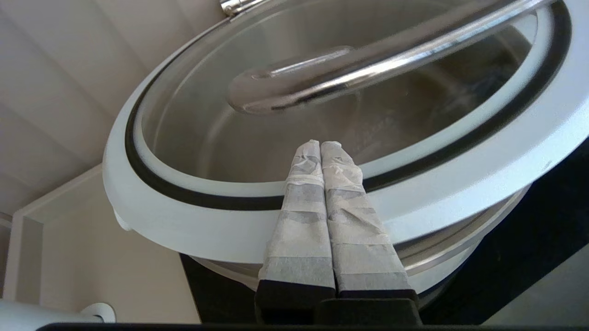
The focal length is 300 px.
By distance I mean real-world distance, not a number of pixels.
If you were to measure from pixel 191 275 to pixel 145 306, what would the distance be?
0.056 m

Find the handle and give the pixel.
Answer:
(368, 69)

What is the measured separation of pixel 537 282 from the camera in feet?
0.784

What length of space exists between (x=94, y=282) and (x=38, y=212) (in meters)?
0.147

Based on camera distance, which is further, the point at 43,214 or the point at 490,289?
the point at 43,214

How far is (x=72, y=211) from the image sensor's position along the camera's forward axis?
40.5 centimetres

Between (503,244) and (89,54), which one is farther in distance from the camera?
(89,54)

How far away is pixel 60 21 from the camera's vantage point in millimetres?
296

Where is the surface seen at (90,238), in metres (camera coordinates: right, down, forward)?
(-0.257, 0.089, 0.373)

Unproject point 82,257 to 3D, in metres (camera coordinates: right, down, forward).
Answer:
(-0.259, 0.108, 0.359)

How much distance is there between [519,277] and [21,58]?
0.509 m

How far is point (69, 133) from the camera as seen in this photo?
1.224 ft

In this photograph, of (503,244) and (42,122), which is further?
(42,122)

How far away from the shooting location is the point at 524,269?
245 millimetres

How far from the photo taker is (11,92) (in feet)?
1.038

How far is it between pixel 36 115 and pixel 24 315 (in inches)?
8.80

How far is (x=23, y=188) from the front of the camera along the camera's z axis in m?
0.394

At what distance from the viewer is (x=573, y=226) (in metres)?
0.255
